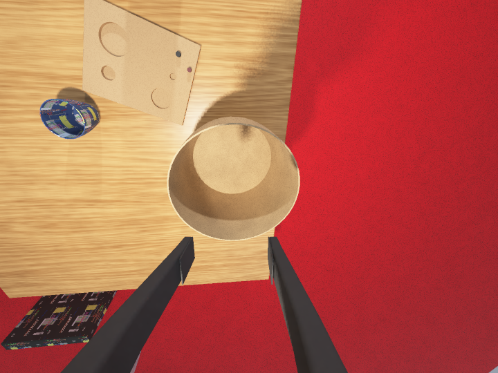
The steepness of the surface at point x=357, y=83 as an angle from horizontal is 0°.
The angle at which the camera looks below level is 62°.
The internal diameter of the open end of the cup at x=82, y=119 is 5.8 cm.
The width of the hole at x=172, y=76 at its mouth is 1.0 cm.
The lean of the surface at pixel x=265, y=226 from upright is 0°.
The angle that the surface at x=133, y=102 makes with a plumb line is 90°.
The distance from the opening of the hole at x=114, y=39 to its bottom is 0.6 cm.
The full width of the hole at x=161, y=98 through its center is 3.5 cm.
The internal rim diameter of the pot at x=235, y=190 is 19.5 cm.
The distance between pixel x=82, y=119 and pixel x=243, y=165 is 31.1 cm.
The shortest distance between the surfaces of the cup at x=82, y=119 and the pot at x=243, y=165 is 15.3 cm.
